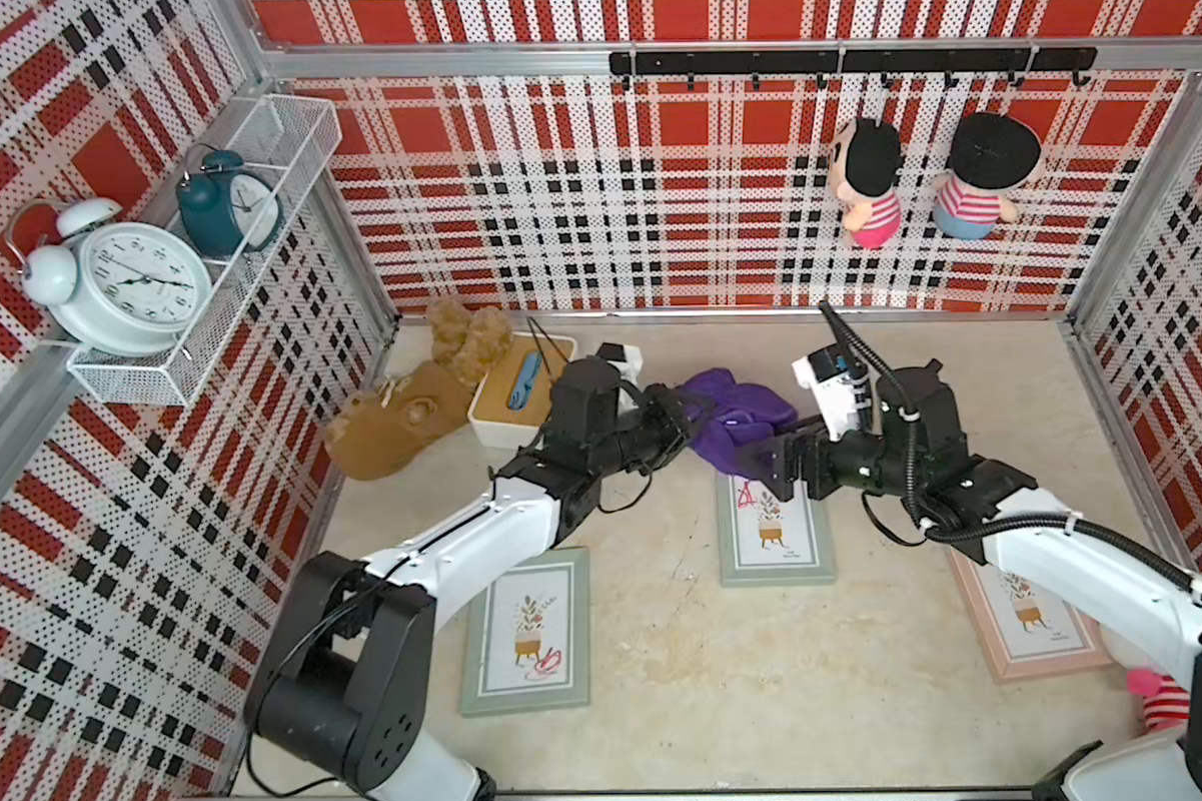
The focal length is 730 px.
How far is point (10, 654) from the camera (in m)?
0.60
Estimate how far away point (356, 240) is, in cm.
113.4
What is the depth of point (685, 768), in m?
0.80
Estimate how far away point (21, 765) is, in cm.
60.7
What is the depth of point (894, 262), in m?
1.24
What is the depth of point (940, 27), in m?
0.91
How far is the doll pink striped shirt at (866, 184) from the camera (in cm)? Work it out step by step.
Endpoints: (863, 117), (868, 251)
True size: about 18.0 cm
Apparent size = sqrt((868 - 863)^2 + (251 - 117)^2) = 134 px
Depth = focal length * true size / apparent size = 730 * 18.0 / 134 = 98.1 cm
